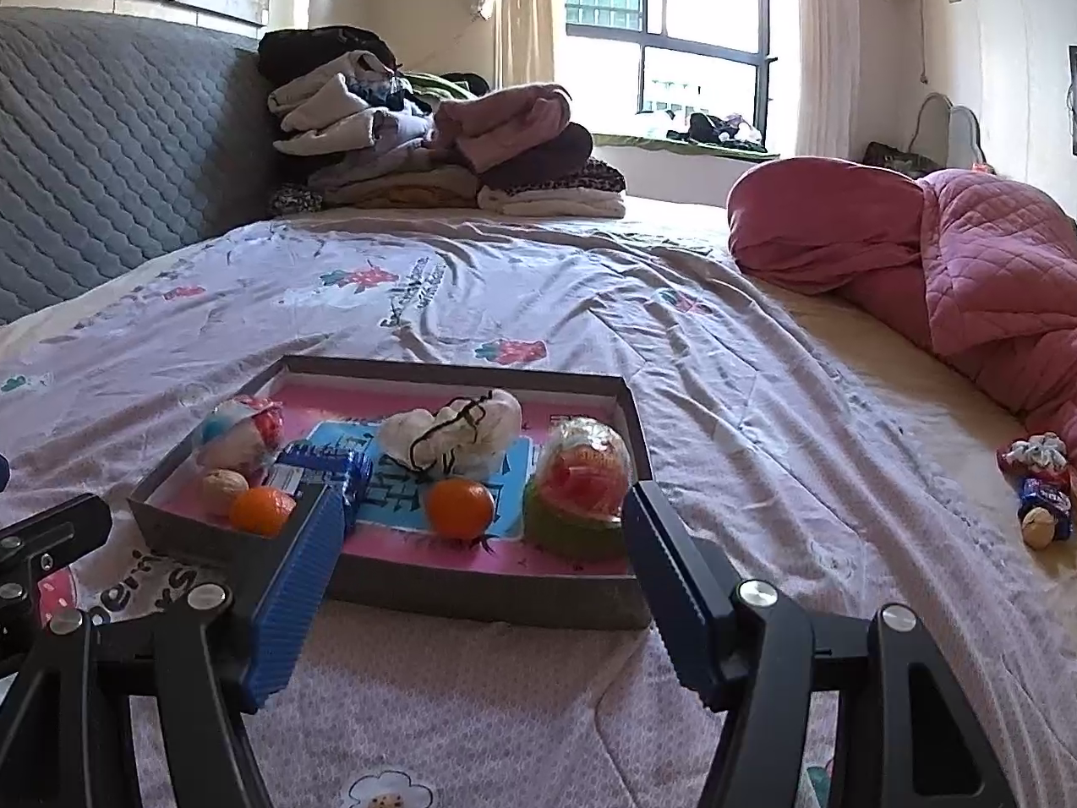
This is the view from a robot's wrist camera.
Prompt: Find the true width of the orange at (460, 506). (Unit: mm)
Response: ~39 mm

